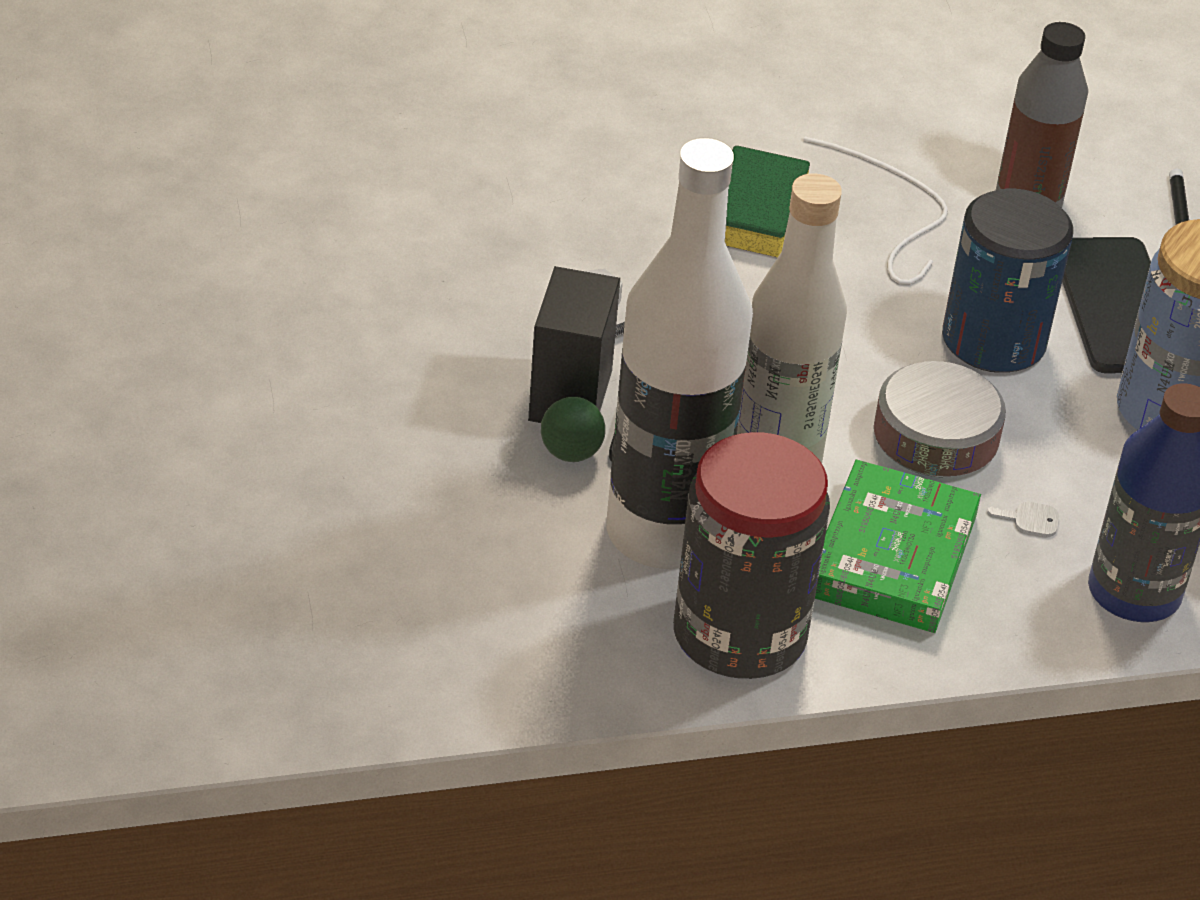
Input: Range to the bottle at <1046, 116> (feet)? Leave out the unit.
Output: 6.5
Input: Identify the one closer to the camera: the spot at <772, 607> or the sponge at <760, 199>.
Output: spot at <772, 607>
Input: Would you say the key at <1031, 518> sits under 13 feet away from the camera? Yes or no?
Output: Yes
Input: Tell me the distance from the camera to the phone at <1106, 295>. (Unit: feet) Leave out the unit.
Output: 6.5
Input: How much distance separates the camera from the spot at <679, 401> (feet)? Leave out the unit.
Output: 5.5
